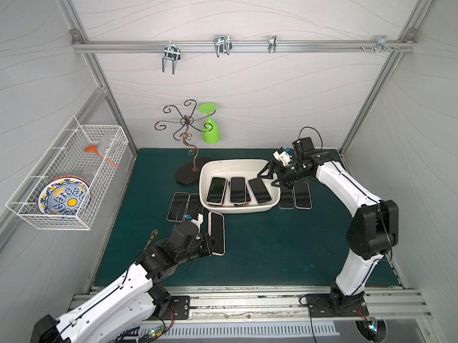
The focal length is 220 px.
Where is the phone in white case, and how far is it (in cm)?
(283, 203), 101.2 cm
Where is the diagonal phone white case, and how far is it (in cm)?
(302, 198), 102.3 cm
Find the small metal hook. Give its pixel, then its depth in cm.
(272, 44), 80.5 cm
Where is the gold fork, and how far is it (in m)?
(155, 233), 0.928 m
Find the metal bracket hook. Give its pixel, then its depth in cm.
(382, 40), 78.1 cm
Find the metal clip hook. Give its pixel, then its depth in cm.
(224, 43), 77.8 cm
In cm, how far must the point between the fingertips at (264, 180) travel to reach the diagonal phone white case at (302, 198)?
26.7
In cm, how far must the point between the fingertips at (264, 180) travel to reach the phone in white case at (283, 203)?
21.0
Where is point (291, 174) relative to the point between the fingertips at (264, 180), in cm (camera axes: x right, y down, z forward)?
7.7, -2.5, -10.4
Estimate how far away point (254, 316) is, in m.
0.738
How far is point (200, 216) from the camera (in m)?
0.750
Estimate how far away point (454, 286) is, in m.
0.662
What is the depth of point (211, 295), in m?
0.781
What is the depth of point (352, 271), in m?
0.587
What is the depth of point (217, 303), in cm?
76.4
